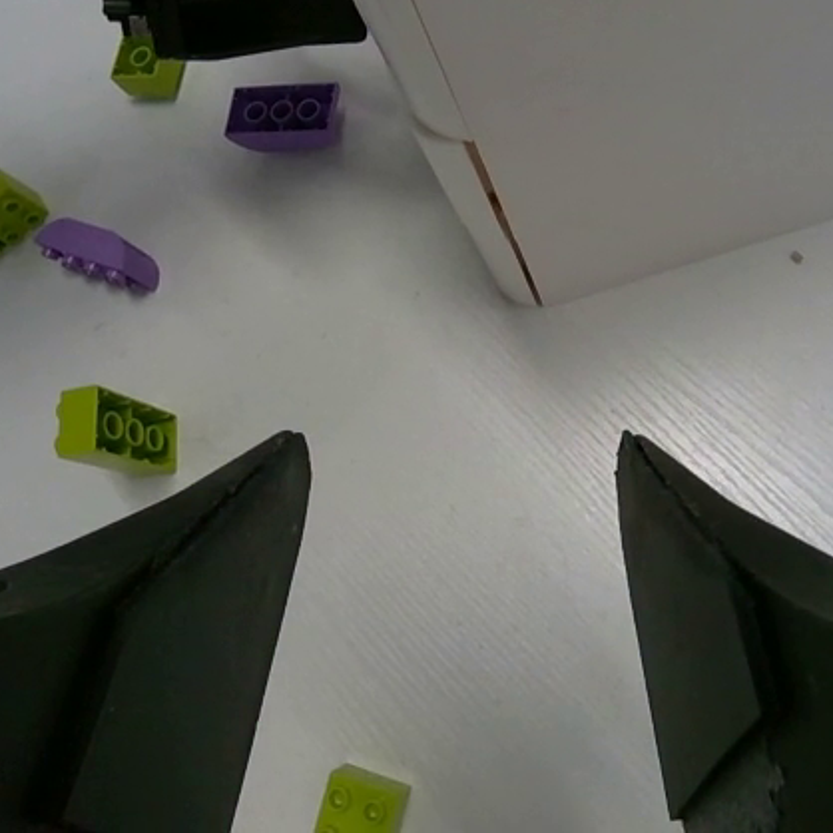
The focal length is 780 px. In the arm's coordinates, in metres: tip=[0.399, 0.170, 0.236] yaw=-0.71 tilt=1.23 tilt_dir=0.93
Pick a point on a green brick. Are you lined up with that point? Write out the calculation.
Green brick: pixel (110, 429)
Spot straight below the gripper: (572, 561)
Gap right in the picture: about -0.213 m
Gap up in the picture: about 0.059 m
Picture right, in the arm's axes = (cos(yaw), sin(yaw)) = (cos(-0.71), sin(-0.71)) = (0.758, -0.652)
Picture up, in the arm's axes = (-sin(yaw), cos(yaw)) = (0.652, 0.758)
Move = gap right * picture right + gap up * picture up = -0.213 * (0.758, -0.652) + 0.059 * (0.652, 0.758) = (-0.123, 0.184) m
New position = tip + move = (0.399, 0.170) + (-0.123, 0.184) = (0.276, 0.354) m
Distance to move = sqrt((-0.123)^2 + 0.184^2) = 0.221 m
Lined up (within 0.02 m)? 0.221 >= 0.02, so no
